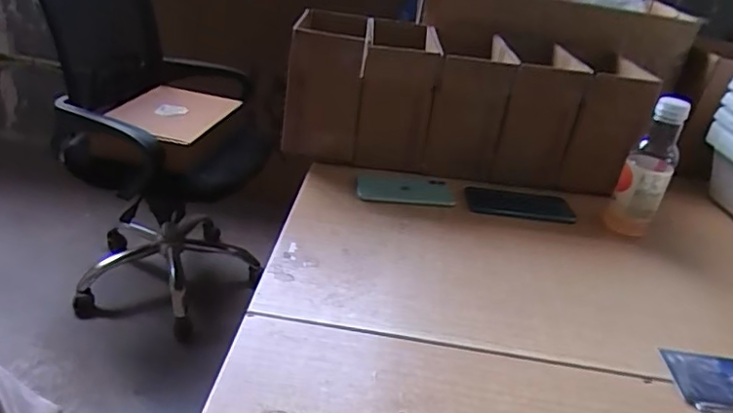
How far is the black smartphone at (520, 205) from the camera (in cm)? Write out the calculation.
Opposite edges: (465, 198), (573, 211)
Real size parallel to the image plane ~ 16.7 cm
Apparent size = sqrt((573 - 465)**2 + (211 - 198)**2) = 109 px
Focal length ~ 570 px
Distance from the camera = focal length * real size / apparent size = 570 * 16.7 / 109 = 87.3 cm
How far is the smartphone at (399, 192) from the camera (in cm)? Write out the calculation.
Opposite edges: (356, 186), (453, 194)
Real size parallel to the image plane ~ 14.9 cm
Apparent size = sqrt((453 - 356)**2 + (194 - 186)**2) = 97 px
Distance from the camera = focal length * real size / apparent size = 570 * 14.9 / 97 = 87.6 cm
